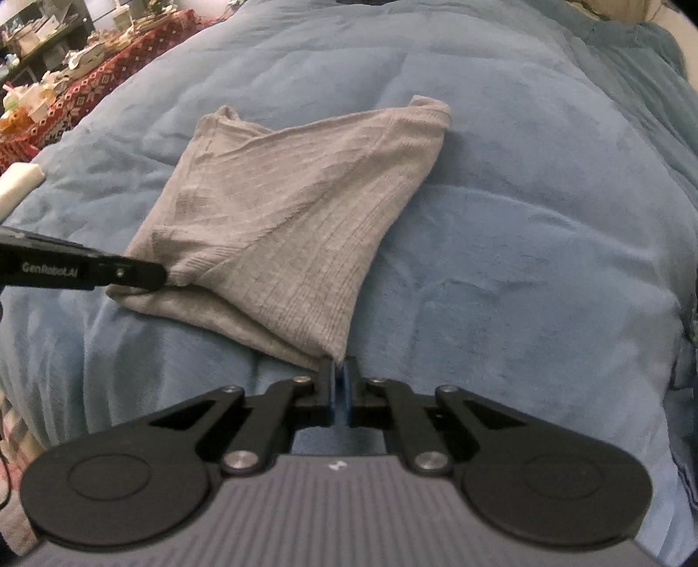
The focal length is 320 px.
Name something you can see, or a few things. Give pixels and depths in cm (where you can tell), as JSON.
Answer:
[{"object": "red patterned table", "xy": [88, 78]}, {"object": "grey ribbed garment", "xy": [288, 227], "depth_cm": 20.0}, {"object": "blue duvet", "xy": [501, 218], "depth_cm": 19.3}]

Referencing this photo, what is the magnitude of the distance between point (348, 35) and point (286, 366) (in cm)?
54.8

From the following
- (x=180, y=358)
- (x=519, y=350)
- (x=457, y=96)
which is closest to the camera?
(x=519, y=350)

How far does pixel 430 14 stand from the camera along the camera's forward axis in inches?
18.52

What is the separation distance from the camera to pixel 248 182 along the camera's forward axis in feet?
0.791

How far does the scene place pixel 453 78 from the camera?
29.6cm

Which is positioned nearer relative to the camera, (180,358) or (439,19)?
(180,358)

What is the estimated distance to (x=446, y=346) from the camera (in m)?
0.158

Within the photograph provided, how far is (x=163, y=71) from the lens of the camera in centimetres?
43.7

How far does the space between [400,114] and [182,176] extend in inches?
8.00

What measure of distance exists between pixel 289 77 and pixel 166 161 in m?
0.186

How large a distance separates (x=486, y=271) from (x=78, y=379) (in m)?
0.284

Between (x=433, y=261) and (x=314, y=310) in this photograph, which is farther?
(x=433, y=261)

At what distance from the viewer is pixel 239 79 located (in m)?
0.380

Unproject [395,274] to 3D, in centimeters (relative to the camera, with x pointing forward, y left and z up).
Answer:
(18.7, -3.4, 0.7)

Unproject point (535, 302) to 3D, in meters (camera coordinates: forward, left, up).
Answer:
(0.157, -0.110, -0.008)

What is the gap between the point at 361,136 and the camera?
0.218 metres

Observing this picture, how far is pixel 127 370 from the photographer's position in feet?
0.575
